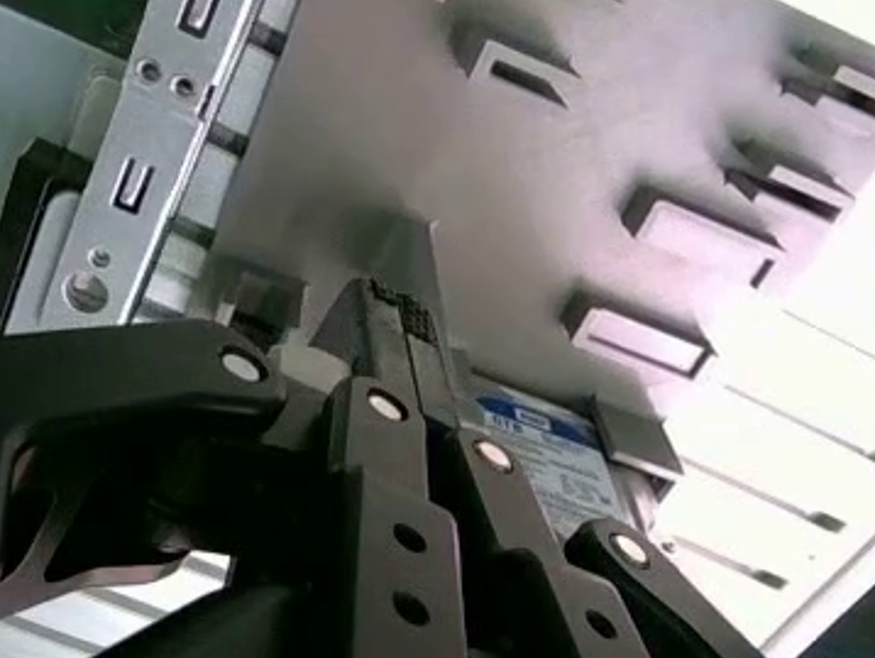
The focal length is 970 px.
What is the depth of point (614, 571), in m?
0.12
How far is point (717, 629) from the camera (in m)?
0.11
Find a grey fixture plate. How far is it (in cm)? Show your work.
Location: (680, 77)
Opposite edges: (291, 36), (788, 282)
Apparent size = √((788 - 291)² + (282 - 36)²) = 555 px
Real size ≈ 21.2 cm
Depth = focal length · real size / apparent size = 970 · 21.2 / 555 = 37.1 cm
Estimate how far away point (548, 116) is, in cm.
34.6
